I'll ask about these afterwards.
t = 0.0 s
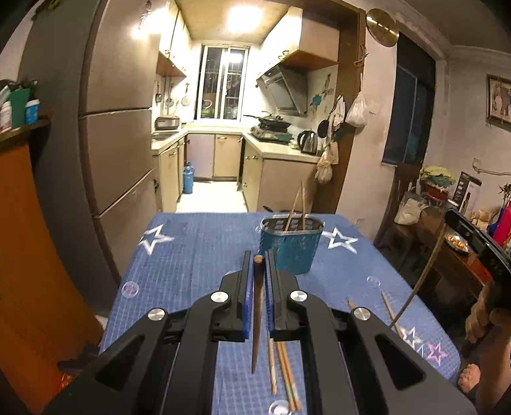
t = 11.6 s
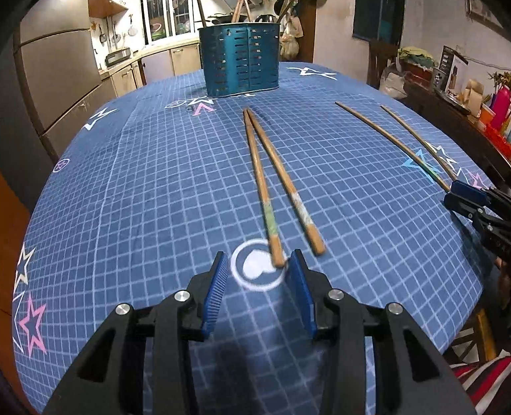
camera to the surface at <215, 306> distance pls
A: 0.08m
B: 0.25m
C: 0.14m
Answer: A
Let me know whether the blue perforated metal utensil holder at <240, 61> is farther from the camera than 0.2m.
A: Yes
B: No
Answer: A
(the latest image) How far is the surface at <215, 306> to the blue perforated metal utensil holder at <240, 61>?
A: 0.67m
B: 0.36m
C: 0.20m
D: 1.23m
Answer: B
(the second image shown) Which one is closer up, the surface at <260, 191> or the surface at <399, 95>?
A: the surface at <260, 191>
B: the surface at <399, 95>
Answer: A
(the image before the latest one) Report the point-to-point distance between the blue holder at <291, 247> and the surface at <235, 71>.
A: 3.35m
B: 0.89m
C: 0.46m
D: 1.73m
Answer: A
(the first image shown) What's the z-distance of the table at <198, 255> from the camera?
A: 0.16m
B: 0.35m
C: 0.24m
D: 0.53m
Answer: D
